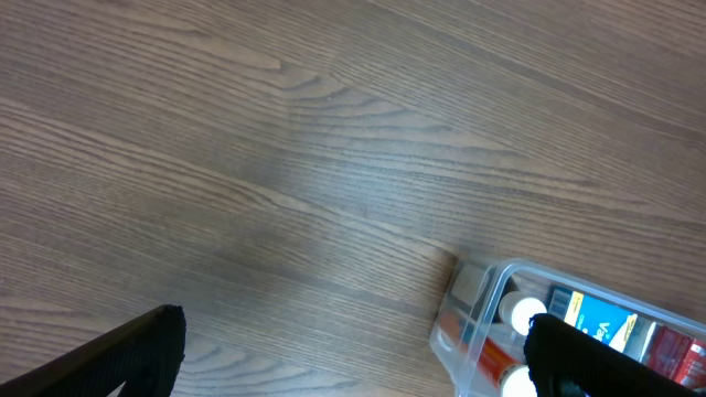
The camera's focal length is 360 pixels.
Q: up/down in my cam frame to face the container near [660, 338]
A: down
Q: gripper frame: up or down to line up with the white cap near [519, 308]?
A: Down.
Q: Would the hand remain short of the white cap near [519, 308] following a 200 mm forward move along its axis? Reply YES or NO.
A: NO.
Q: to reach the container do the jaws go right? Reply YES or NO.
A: YES.
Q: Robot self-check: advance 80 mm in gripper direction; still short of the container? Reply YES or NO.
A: YES.
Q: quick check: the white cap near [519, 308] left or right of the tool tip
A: right
